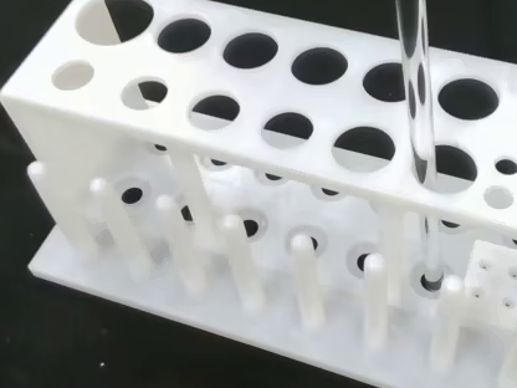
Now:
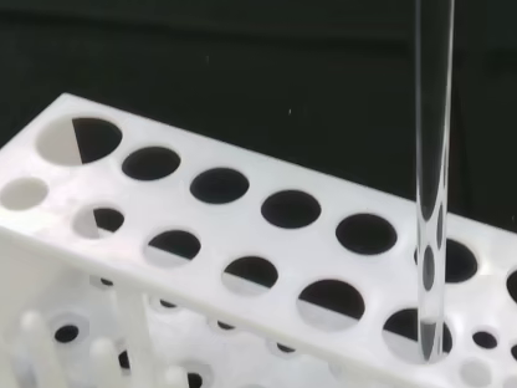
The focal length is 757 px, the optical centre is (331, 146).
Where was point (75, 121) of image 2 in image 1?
[107, 1]
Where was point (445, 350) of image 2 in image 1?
[470, 179]
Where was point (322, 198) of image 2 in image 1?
[348, 53]
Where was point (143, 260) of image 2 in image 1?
[190, 125]
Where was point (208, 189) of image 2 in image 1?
[240, 55]
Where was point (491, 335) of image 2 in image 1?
[512, 162]
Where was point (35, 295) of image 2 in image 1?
[98, 165]
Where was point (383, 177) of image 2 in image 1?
hidden
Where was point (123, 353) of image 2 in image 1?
[185, 208]
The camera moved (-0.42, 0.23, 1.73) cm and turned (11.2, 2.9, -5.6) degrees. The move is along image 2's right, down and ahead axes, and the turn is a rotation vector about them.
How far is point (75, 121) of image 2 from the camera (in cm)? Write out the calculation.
In image 1: (107, 1)
Lens distortion: small
With the camera's turn undone = (107, 1) rotated by (-11.2, -2.9, 5.6) degrees = (78, 127)
Shift in y = 127 − 121 = 6 px, too small to triangulate
Depth by eye ≈ 30.9 cm
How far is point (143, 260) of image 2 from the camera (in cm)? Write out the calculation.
In image 1: (190, 125)
Lens distortion: small
With the camera's turn undone = (190, 125) rotated by (-11.2, -2.9, 5.6) degrees = (143, 259)
Shift in y = 259 − 260 = -1 px, too small to triangulate
Depth by eye ≈ 24.6 cm
